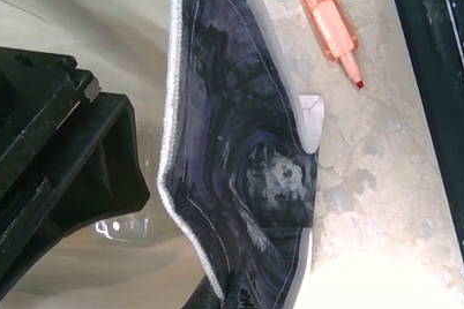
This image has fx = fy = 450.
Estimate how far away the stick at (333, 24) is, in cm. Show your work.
Physical span: about 2.6 cm
Edges: (317, 33), (346, 19)
Span in the image = sqrt((346 - 317)^2 + (33 - 19)^2) = 32 px
Distance = focal length * physical span / span in the image = 450 * 2.6 / 32 = 36.6 cm
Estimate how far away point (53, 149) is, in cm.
17.5
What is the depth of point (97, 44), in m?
0.420
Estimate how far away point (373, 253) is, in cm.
38.6
